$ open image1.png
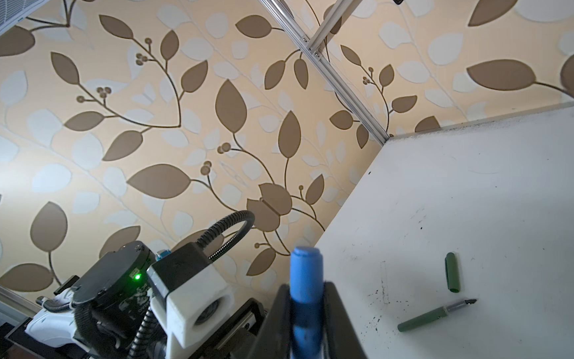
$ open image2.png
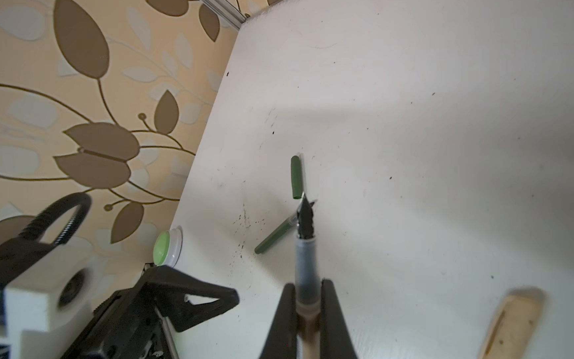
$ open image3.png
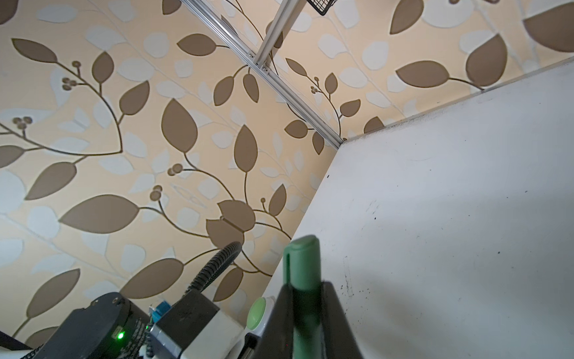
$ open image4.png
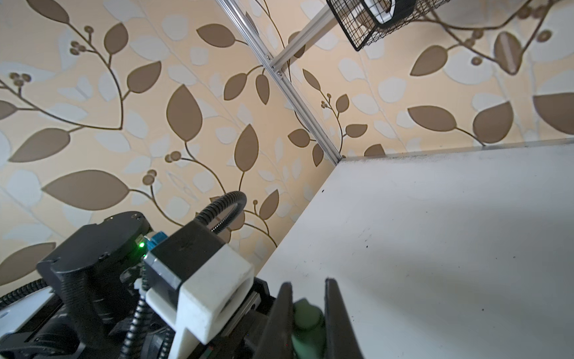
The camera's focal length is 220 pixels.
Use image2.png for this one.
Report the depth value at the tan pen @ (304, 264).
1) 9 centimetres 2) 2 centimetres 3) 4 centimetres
1)
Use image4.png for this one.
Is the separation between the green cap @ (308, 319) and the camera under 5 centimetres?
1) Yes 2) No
2)
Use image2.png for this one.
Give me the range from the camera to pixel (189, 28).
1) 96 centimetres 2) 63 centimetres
2)
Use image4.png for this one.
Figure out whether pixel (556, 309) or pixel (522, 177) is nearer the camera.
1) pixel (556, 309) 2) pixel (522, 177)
1)
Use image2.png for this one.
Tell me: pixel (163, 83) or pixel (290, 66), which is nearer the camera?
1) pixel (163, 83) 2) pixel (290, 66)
2)
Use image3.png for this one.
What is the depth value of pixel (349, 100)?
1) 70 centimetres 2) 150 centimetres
1)
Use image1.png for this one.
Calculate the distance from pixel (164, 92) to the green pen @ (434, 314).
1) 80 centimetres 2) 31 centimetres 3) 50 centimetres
1)
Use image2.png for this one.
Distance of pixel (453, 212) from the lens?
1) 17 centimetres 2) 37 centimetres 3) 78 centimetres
1)
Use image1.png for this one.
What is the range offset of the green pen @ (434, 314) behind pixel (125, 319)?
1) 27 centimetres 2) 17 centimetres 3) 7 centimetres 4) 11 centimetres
4)
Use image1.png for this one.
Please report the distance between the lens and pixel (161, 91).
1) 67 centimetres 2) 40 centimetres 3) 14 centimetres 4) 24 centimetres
1)
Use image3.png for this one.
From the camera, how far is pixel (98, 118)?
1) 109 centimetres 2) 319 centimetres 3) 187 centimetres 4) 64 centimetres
4)
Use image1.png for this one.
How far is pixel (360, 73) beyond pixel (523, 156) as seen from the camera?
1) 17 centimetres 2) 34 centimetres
2)
